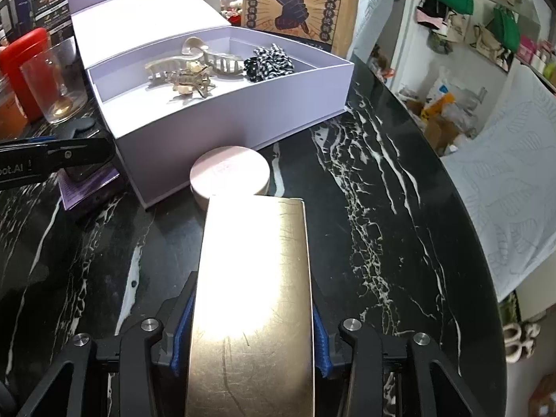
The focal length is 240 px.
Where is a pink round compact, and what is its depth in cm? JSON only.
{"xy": [237, 171], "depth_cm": 14.7}
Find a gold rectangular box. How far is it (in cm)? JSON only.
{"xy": [250, 365], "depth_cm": 7.3}
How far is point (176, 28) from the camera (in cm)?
26.1
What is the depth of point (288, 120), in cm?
18.9
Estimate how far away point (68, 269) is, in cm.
12.8
